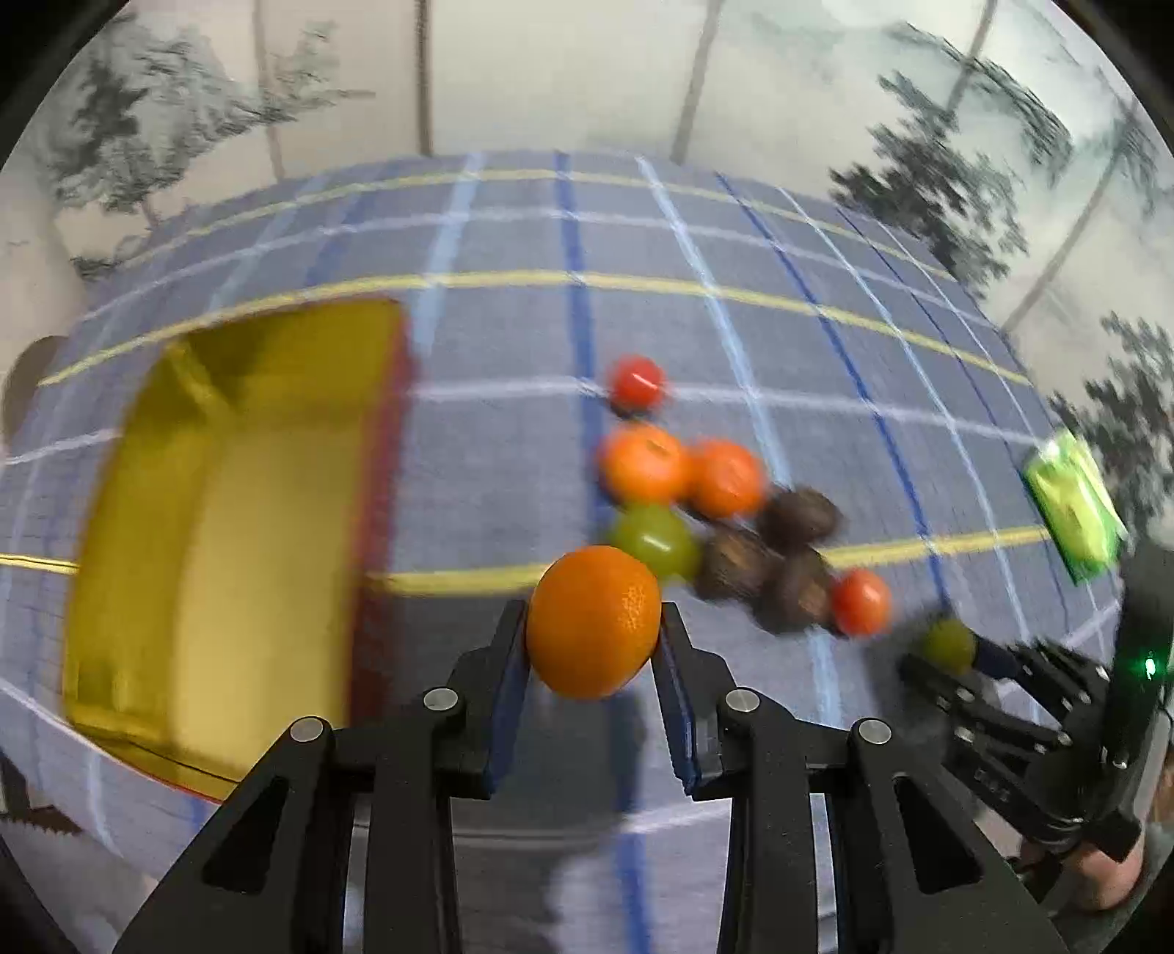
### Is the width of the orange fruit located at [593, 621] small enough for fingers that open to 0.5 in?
No.

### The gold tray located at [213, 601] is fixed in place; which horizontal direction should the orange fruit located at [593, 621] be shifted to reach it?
left

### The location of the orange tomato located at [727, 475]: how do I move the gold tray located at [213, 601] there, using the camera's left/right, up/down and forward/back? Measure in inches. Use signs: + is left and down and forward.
[-9.7, -2.4, 1.4]

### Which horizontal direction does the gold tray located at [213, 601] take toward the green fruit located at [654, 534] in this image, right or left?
right

